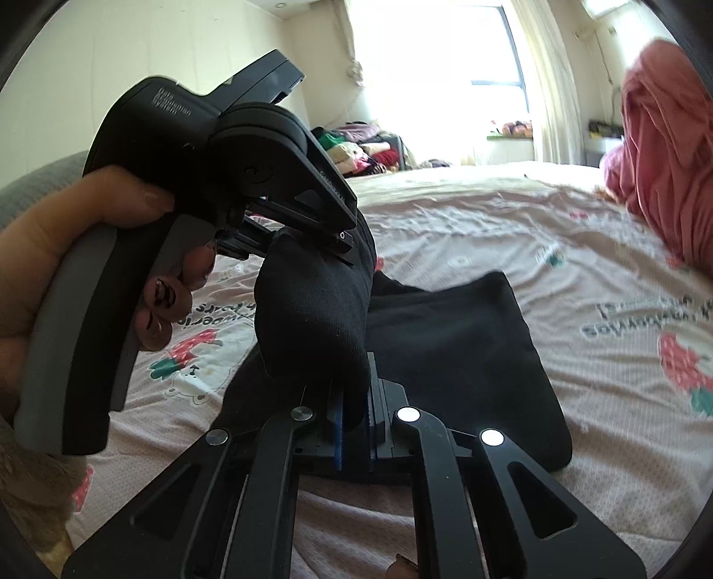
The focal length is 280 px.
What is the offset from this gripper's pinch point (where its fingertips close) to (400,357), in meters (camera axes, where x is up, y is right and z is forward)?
(-0.016, 0.037, 0.088)

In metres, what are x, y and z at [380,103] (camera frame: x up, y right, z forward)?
(1.918, 0.265, 2.279)

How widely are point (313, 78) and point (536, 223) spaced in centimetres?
292.8

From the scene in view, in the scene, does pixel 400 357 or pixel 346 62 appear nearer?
pixel 400 357

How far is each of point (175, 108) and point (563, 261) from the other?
0.429 meters

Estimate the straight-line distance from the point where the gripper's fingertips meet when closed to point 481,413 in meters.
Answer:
0.095

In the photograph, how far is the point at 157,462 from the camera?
0.152 meters

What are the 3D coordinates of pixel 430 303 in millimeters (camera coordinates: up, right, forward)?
(-11, 81, 285)

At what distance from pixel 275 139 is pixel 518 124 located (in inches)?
117.12

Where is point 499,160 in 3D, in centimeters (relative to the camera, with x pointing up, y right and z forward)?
(129.9, 143.1, 218.6)

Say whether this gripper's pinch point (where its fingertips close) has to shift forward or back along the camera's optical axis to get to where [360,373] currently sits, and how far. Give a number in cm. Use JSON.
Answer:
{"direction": "back", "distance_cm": 2.8}

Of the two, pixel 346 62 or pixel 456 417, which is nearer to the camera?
pixel 456 417

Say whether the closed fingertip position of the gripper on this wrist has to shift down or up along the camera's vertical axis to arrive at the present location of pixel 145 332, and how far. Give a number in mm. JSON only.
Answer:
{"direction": "up", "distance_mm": 23}

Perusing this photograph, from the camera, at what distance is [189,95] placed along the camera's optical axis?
6.3cm

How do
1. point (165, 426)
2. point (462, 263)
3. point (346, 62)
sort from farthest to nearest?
point (346, 62), point (462, 263), point (165, 426)

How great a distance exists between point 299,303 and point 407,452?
0.062 m

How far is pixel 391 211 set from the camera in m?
0.657

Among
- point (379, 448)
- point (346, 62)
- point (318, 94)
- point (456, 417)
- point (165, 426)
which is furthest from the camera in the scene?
point (318, 94)

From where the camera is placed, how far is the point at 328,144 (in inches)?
67.90

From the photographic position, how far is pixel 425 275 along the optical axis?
0.369 metres

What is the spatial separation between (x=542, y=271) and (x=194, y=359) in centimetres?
45.9

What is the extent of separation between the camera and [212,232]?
0.103 m

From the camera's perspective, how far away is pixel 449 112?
84.56 inches

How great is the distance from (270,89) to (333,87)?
2977 mm

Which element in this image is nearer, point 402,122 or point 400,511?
point 400,511

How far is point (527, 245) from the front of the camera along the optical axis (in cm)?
36.9

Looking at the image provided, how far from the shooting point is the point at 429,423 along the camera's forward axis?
0.070 meters
